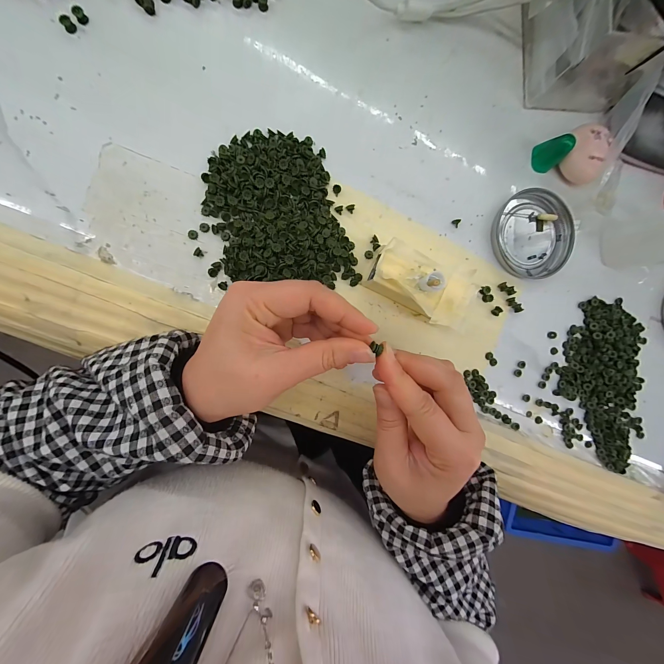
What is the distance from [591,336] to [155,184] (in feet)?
1.339

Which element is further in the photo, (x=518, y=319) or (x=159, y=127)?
(x=518, y=319)

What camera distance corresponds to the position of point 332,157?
9.26 inches

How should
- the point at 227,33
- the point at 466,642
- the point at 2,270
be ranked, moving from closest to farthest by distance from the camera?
the point at 2,270
the point at 227,33
the point at 466,642

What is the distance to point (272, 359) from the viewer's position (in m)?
0.160

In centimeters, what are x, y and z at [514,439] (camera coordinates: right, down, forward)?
(17.3, 10.2, 27.0)

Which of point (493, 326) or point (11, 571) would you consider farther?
point (493, 326)

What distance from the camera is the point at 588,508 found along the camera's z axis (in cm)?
28.9

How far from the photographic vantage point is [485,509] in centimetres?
20.6

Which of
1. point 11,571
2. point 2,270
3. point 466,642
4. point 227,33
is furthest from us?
point 466,642

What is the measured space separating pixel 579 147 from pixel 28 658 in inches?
18.19

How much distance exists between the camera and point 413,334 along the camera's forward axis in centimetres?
25.3

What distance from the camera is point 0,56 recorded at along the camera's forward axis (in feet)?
0.642

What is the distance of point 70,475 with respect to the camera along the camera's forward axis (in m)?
0.197

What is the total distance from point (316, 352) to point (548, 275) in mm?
243

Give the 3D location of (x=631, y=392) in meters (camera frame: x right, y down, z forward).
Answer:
(0.300, 0.060, 0.284)

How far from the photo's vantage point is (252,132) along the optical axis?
221 mm

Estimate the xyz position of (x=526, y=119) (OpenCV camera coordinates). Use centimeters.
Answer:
(17.9, -19.6, 26.2)

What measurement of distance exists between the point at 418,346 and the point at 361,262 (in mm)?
90

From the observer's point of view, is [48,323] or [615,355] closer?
[48,323]

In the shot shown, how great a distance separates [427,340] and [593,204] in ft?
0.620

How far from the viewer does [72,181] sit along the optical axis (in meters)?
0.207

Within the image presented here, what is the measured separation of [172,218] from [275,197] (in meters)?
0.080
